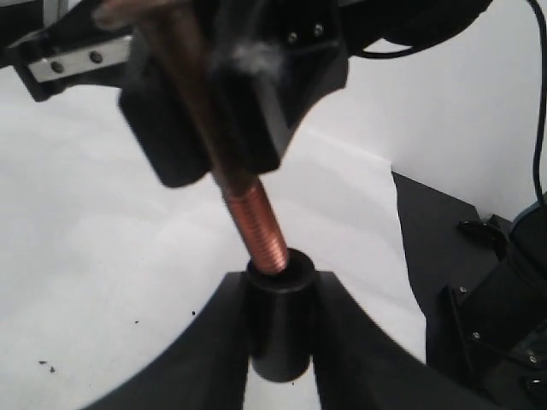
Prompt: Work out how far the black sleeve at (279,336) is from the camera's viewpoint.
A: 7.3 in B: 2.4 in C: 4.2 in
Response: C

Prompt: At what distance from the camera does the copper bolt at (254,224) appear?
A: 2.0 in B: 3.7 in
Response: B

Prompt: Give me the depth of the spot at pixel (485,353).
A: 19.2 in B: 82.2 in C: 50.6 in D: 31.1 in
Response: A

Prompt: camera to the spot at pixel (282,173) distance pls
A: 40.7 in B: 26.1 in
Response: B

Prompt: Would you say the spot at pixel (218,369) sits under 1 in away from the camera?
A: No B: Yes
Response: A

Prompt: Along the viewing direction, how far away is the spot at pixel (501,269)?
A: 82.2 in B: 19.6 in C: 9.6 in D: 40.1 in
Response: B

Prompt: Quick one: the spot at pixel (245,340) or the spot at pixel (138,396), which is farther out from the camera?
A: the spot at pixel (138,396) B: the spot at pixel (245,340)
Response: B

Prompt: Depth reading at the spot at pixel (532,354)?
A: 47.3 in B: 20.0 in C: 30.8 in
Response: B

